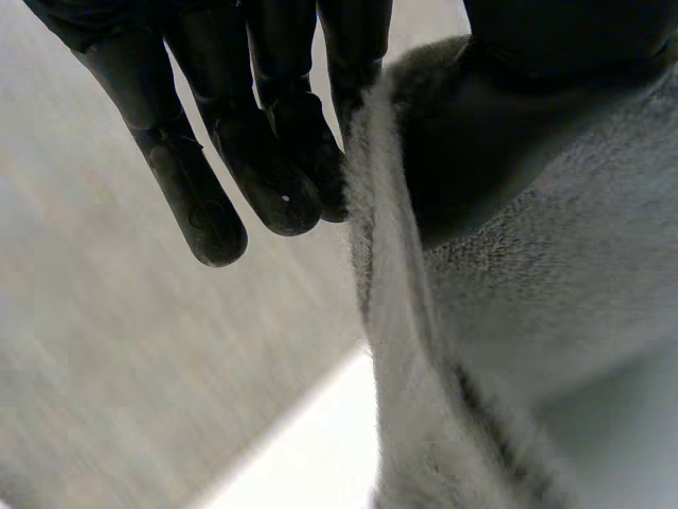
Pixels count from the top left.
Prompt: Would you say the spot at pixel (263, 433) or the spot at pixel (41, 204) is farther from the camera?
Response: The spot at pixel (263, 433) lies farther out.

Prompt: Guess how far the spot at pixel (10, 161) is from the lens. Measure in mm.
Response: Roughly 531 mm.

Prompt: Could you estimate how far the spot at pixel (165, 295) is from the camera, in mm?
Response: About 596 mm.

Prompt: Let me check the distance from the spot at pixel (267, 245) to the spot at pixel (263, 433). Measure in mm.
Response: Roughly 293 mm.

